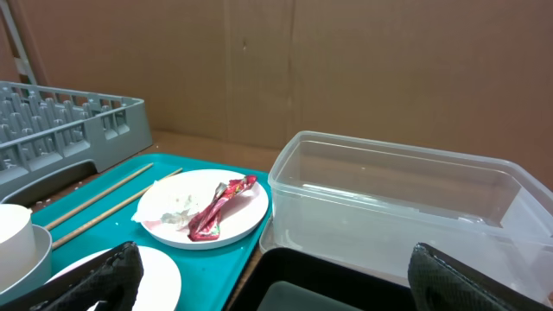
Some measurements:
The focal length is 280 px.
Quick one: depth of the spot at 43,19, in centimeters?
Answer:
72.9 centimeters
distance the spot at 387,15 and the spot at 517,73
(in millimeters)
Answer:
240 millimeters
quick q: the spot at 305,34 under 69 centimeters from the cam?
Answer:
yes
